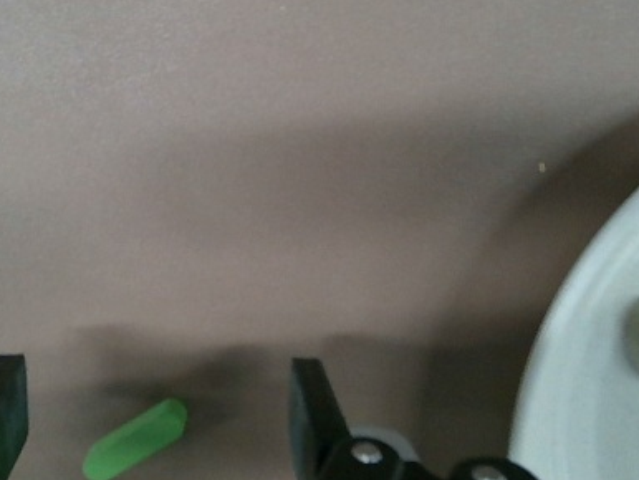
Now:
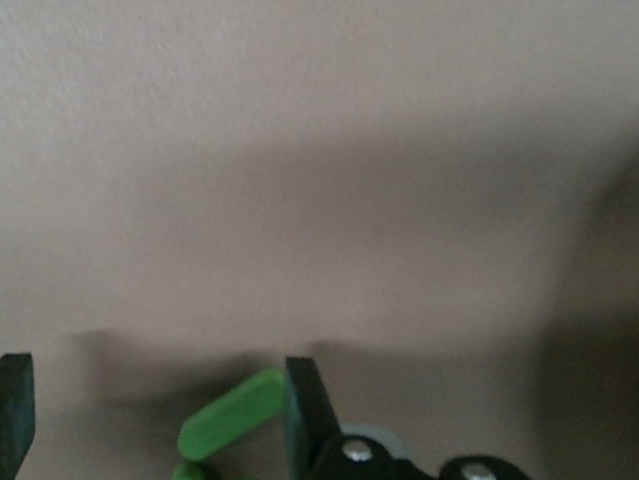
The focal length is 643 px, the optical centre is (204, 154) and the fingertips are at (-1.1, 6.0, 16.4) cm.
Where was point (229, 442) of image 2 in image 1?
[132, 465]
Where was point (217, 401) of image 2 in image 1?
[126, 425]
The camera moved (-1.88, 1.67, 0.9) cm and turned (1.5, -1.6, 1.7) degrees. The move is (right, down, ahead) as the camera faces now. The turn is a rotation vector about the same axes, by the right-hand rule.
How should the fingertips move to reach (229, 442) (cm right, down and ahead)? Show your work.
Match in image 1: (132, 465)
Lens distortion: small
Corrected for the turn = (132, 465) rotated by (-1.5, 1.6, -1.7) degrees = (159, 487)
Parallax in x = 159 - 229 = -70 px
Pixels from centre = 159 - 204 = -45 px
Depth = (focal length * move right - pixels from centre * move ahead) / parallax = (643 * (-1.88) - (-45) * 0.9) / (-70) = (-1208.84 - (-40.5)) / (-70) = -1168.34 / (-70) = 16.7 cm
Right of the camera = (x - centre x) * depth / focal length = (229 - 204) * 16.7 / 643 = 0.6 cm
Down from the camera = (y - centre y) * depth / focal length = (442 - 154) * 16.7 / 643 = 7.5 cm
From the fingertips = (right, down, depth) - fingertips = (0.6, 7.5, 16.7) - (-1.1, 6.0, 16.4) = (1.7, 1.5, 0.3) cm
Between the fingers? maybe
